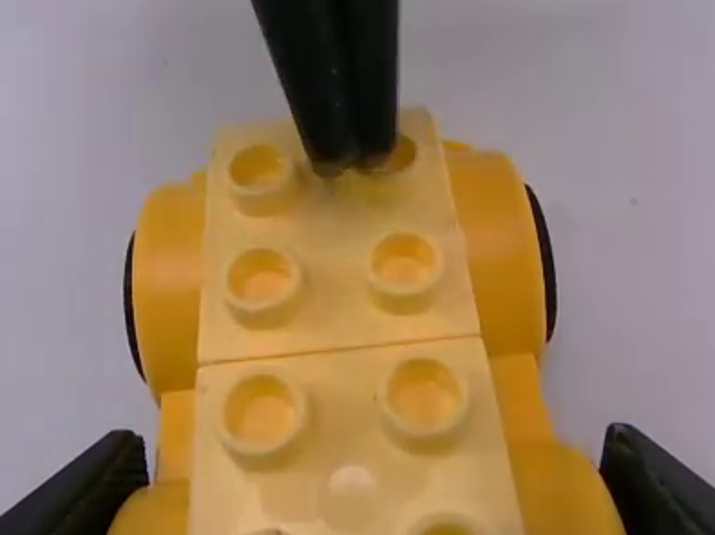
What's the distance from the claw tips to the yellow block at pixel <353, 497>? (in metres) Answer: Roughly 0.029 m.
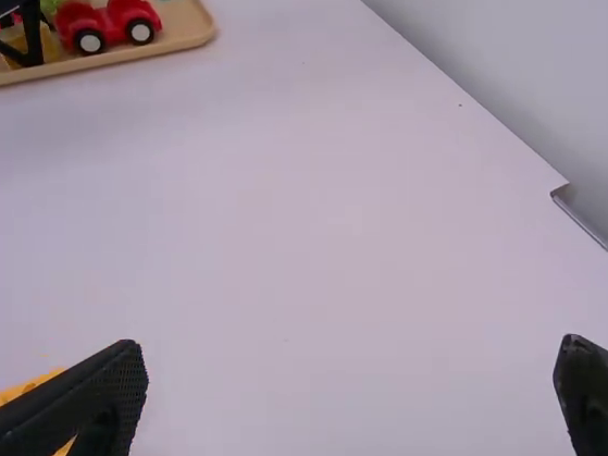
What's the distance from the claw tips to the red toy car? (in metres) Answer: Roughly 0.443 m.
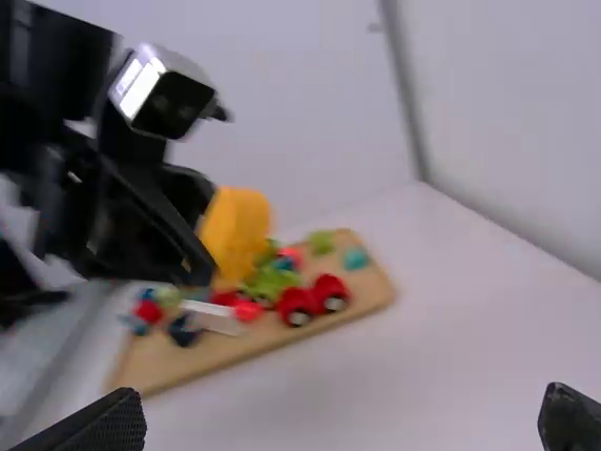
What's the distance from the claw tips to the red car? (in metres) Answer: Roughly 0.419 m.
